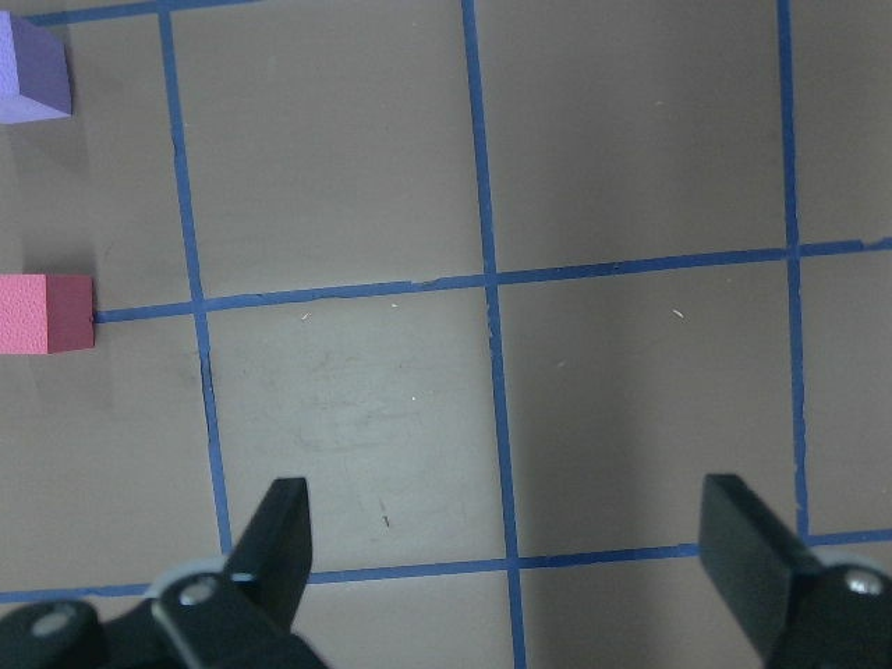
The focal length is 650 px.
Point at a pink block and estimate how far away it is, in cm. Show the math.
Position in the image: (45, 307)
Edge pixels: (47, 275), (47, 353)
Apparent span = 353 − 275 = 78 px
Actual span ≈ 5.7 cm
Depth = focal length × actual span ÷ apparent span = 650 × 5.7 ÷ 78 = 47.5 cm
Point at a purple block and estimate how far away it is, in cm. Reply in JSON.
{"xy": [35, 91], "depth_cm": 47.7}
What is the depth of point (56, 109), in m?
0.502
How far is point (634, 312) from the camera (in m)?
0.521
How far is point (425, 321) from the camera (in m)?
0.527
